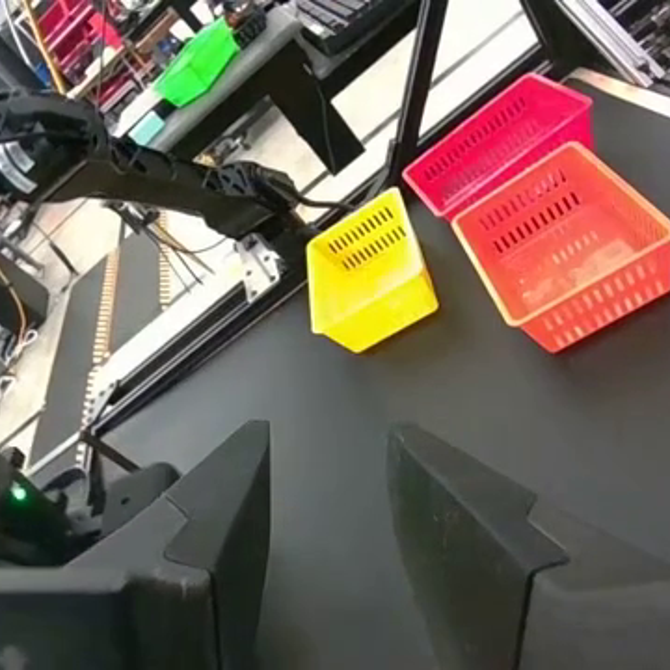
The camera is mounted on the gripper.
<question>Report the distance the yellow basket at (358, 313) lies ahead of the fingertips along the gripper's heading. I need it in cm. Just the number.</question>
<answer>41.6</answer>
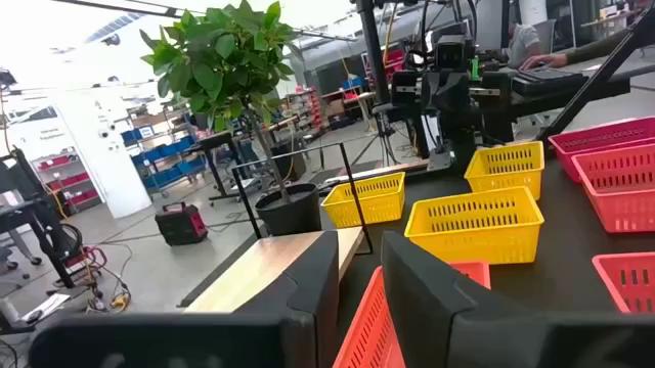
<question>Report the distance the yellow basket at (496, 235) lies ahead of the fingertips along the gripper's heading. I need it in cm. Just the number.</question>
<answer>32.1</answer>
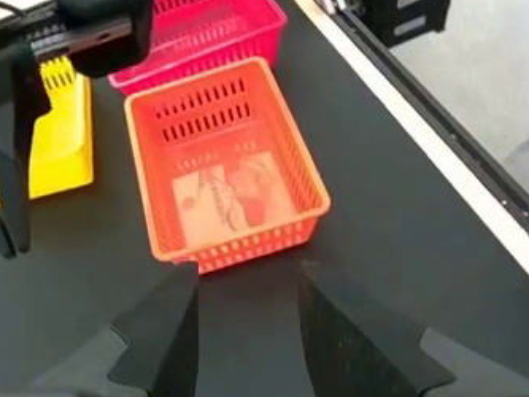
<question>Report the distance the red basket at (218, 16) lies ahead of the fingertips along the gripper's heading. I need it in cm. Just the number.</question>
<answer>43.2</answer>
